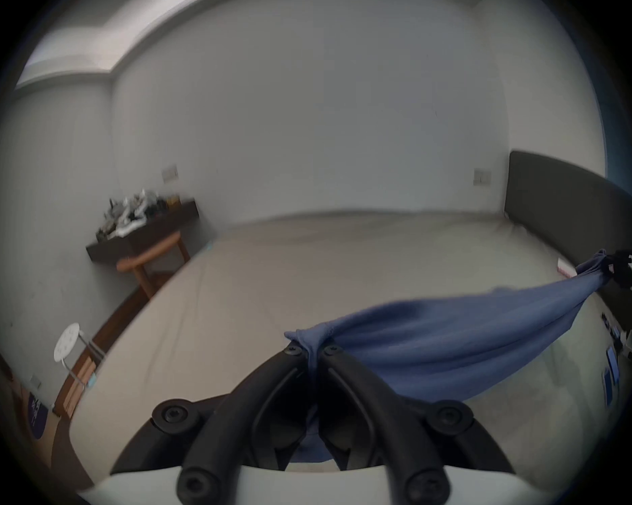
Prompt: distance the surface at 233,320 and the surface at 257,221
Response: Straight line: 0.853 m.

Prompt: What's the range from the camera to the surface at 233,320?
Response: Roughly 0.468 m.

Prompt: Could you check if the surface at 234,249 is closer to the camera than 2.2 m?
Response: yes

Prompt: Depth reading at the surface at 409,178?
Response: Looks like 0.994 m.

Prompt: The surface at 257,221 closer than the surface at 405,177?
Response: no

